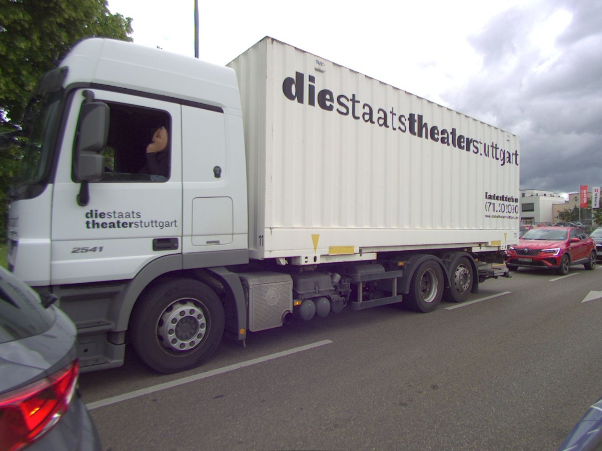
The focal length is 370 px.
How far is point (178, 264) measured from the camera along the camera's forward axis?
3768 mm

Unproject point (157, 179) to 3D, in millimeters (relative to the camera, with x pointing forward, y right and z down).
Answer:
(3788, -1454, -454)

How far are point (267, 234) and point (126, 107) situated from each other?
195 centimetres

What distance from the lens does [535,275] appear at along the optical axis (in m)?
11.5

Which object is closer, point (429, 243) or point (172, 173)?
point (172, 173)

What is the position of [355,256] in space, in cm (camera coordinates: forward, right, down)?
(548, 80, 44)

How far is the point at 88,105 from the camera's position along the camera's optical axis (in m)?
3.64

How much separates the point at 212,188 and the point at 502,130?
23.8ft

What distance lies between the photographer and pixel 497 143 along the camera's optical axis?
8.26 m

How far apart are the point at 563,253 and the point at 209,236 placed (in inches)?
478

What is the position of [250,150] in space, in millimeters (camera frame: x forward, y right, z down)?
(4758, -652, -924)

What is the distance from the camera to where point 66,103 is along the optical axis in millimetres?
3194

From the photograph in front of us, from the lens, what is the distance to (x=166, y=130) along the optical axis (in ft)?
12.7

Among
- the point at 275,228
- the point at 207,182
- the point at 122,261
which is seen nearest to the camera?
the point at 122,261

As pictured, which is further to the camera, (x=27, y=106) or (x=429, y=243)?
(x=429, y=243)

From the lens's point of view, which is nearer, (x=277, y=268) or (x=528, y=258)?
(x=277, y=268)

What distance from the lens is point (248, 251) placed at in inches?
187

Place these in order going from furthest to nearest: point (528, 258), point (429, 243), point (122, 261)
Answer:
point (528, 258) > point (429, 243) > point (122, 261)

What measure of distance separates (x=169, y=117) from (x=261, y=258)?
6.04 feet

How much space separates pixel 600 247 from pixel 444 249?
1226cm

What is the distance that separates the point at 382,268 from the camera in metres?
6.13

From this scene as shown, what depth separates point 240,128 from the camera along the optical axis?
492 cm

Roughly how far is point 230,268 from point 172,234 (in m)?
0.76
